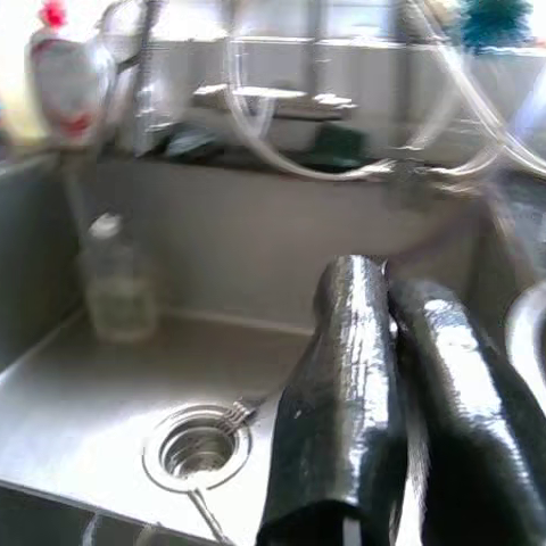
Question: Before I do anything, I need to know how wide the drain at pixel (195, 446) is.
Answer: 4.2 inches

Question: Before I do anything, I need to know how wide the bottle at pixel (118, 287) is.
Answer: 3.0 inches

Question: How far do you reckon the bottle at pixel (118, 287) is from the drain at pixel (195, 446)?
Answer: 8.6 inches

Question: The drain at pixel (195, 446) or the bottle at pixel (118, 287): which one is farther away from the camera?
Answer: The bottle

